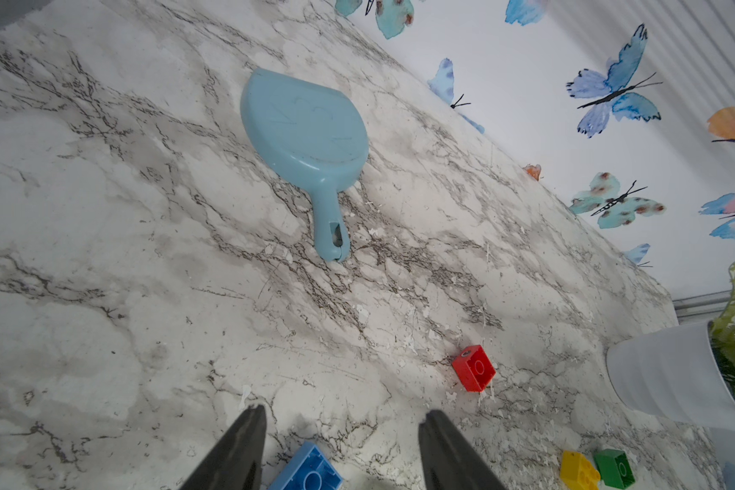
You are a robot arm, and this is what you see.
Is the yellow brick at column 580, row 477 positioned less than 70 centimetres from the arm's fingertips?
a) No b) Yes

b

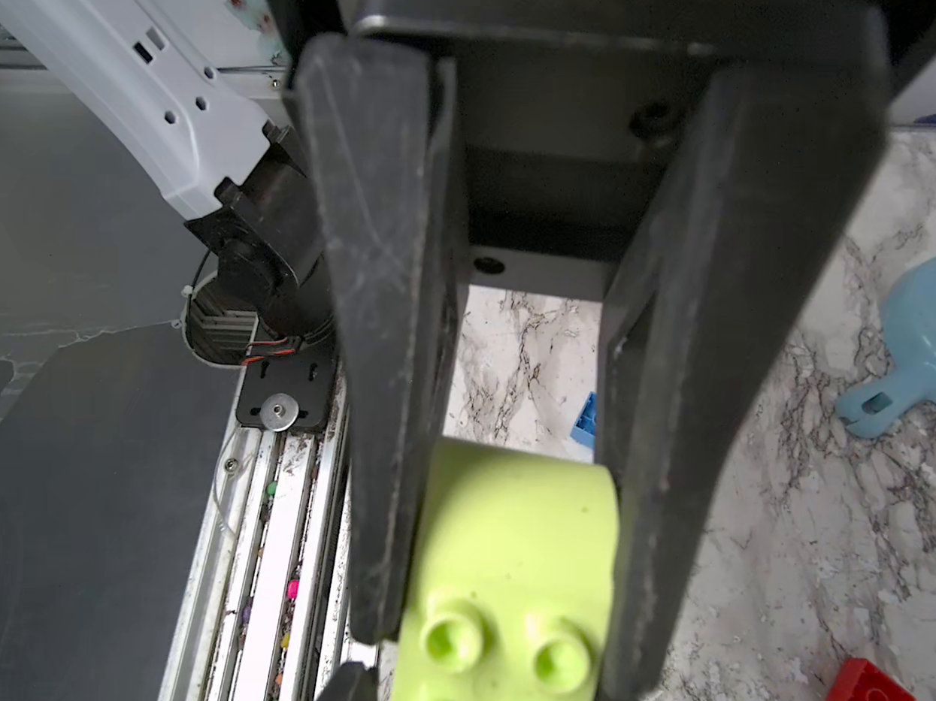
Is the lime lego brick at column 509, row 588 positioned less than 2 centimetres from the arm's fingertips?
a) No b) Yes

a

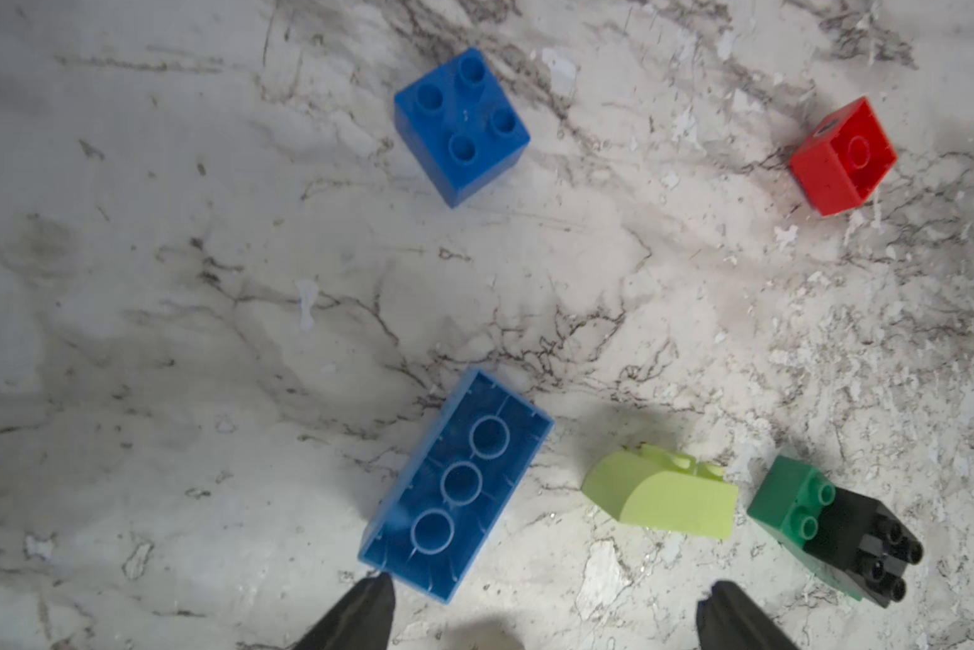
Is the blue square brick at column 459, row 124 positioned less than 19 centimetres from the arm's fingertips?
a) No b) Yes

b

